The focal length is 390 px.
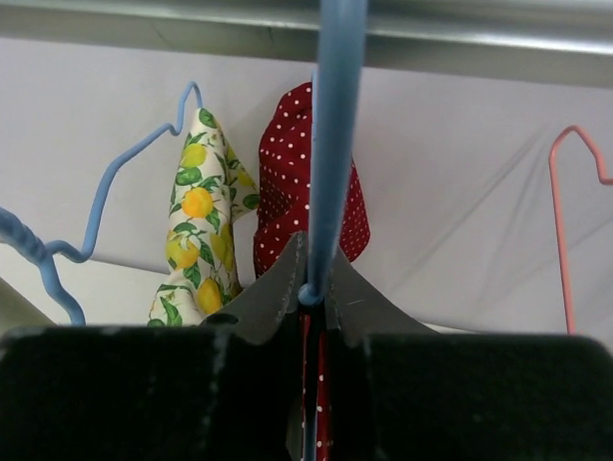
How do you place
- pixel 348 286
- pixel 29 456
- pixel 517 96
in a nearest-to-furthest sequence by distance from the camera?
pixel 29 456 < pixel 348 286 < pixel 517 96

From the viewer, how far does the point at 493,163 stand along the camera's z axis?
1.044 ft

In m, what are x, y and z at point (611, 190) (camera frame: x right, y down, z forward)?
(0.245, -0.032, 0.316)

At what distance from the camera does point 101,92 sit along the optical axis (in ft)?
1.145

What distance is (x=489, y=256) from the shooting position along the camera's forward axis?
396 millimetres

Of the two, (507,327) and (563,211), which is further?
(507,327)

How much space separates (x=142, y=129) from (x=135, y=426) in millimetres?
386

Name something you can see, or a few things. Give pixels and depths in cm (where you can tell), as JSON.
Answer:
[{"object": "blue hanger", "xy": [333, 144]}, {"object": "red skirt", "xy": [299, 194], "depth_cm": 26.9}]

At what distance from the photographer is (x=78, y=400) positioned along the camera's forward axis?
0.029 m

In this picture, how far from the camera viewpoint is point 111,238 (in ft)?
1.676

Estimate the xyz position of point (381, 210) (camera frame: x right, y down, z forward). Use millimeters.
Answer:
(71, -20, 378)

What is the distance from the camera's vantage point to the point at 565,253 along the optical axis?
0.374 m

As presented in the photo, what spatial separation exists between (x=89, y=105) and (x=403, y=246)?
1.073ft

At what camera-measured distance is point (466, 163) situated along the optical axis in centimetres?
32.3

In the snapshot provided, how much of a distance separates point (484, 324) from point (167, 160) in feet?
1.349

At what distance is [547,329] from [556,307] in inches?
1.99

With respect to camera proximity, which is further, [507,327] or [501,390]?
[507,327]

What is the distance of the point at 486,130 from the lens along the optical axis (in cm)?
29.9
